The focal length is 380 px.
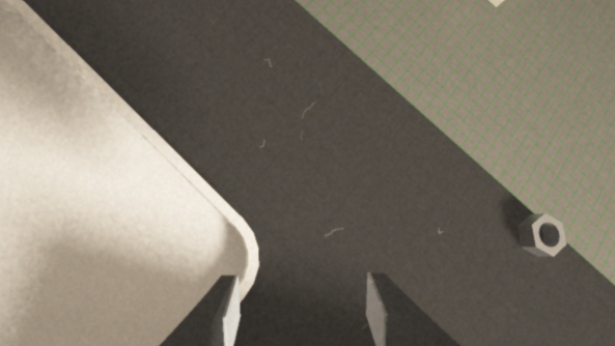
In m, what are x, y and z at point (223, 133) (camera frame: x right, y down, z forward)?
(-0.040, -0.019, 0.179)

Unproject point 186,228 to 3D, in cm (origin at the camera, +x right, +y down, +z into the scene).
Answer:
(-5.2, 2.4, 16.4)

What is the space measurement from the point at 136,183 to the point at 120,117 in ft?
0.100

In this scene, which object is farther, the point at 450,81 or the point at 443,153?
the point at 450,81

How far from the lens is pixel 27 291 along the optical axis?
0.478 feet

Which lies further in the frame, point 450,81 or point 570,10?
point 570,10

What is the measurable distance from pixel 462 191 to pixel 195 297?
0.469 ft

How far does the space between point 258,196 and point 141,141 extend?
57mm

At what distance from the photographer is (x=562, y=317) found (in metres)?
0.205

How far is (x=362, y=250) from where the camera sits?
185mm

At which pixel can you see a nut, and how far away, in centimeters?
(549, 232), 20.9 centimeters

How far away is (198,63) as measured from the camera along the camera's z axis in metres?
0.183

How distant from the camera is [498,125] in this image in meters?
1.187

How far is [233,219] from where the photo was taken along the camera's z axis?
16.0 centimetres

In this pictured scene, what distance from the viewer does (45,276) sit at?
0.486ft

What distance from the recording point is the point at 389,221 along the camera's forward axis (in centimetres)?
19.2

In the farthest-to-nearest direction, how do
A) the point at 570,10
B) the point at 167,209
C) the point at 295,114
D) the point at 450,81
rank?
the point at 570,10, the point at 450,81, the point at 295,114, the point at 167,209

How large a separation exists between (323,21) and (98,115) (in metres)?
1.038
